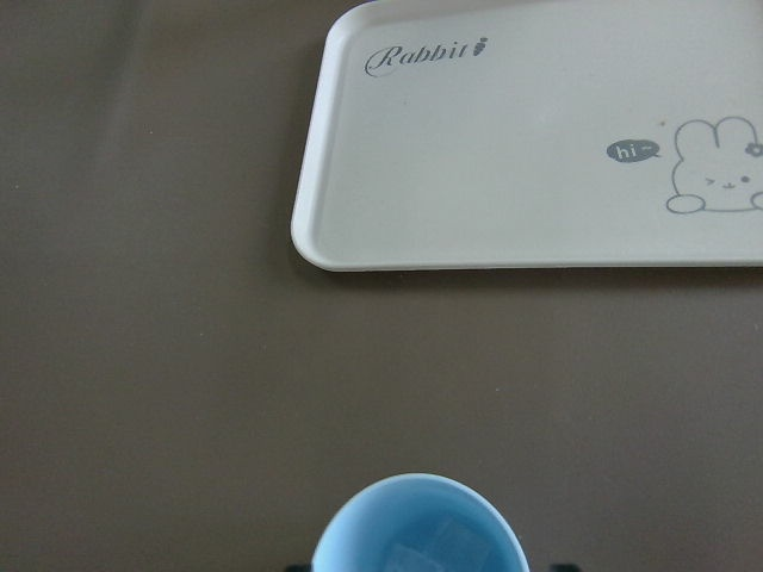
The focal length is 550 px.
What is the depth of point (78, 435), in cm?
33.3
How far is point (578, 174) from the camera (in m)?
0.33
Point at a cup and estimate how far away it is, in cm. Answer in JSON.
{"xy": [411, 523], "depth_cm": 24.2}
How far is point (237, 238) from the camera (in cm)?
36.7
